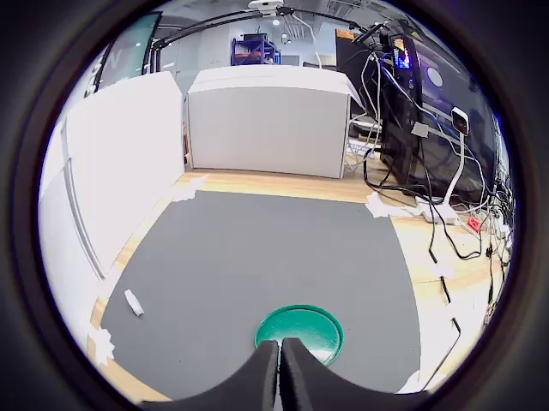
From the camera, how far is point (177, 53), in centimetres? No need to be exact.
280 cm
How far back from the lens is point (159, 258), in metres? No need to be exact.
0.29 m
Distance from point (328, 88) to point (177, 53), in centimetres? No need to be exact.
403 cm
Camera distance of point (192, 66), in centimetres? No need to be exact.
329 cm
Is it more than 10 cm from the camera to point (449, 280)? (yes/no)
yes
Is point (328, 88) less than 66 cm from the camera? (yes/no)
yes
